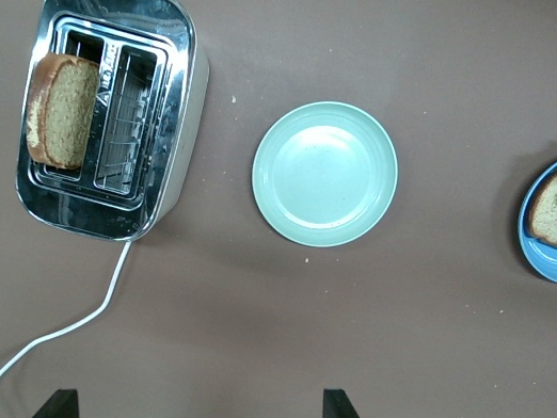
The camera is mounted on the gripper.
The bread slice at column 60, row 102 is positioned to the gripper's left.
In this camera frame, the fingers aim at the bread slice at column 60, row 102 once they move up.
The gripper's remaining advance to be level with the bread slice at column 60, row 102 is 22.3 centimetres.
